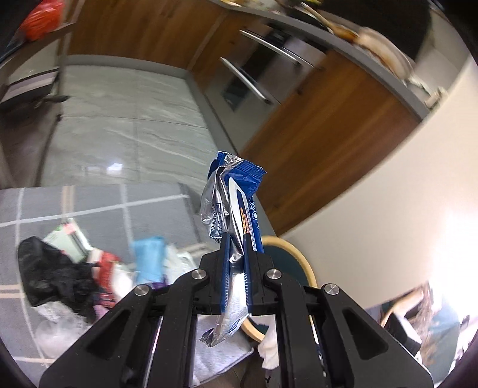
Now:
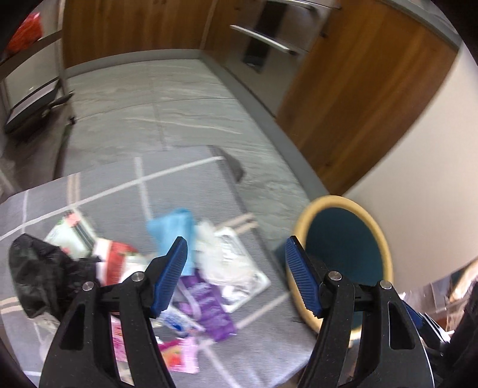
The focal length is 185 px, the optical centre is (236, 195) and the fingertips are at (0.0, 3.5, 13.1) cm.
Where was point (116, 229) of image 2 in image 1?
[104, 241]
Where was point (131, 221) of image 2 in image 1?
[116, 237]
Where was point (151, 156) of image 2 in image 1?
[133, 185]
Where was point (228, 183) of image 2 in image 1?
[190, 218]
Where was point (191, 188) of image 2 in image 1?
[162, 218]
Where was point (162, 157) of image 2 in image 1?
[142, 188]
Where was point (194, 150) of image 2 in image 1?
[167, 186]
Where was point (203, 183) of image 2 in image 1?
[172, 216]
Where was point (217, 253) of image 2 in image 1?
[178, 269]
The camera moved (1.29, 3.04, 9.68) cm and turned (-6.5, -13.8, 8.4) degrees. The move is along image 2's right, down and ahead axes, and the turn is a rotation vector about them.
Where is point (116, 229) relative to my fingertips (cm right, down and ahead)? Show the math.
In image 1: (104, 241)
Lens distortion: too large to triangulate
Depth by eye ≈ 20.5 cm
Right of the camera ≈ -16.1 cm
Down from the camera ≈ 4.4 cm
Offset = (right, down, depth) - fingertips = (-16.1, 4.4, 20.5) - (0.0, 3.5, 13.1) = (-16.1, 0.9, 7.4) cm
Between the fingers? no
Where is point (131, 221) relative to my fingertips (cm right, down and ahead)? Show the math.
In image 1: (116, 237)
Lens distortion: too large to triangulate
Depth by eye ≈ 21.8 cm
Right of the camera ≈ -14.2 cm
Down from the camera ≈ 3.4 cm
Offset = (right, down, depth) - fingertips = (-14.2, 3.4, 21.8) - (0.0, 3.5, 13.1) = (-14.2, -0.1, 8.7) cm
Between the fingers? no
